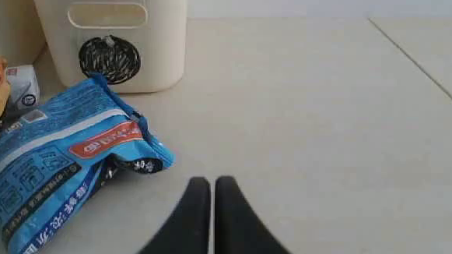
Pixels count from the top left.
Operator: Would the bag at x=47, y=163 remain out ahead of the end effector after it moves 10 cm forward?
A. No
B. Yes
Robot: B.
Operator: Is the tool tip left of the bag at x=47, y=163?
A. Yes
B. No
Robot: B.
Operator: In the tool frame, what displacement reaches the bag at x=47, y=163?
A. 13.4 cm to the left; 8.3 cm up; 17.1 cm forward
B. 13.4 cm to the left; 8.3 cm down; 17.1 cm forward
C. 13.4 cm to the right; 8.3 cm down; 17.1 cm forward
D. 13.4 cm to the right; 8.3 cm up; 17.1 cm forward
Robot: B.
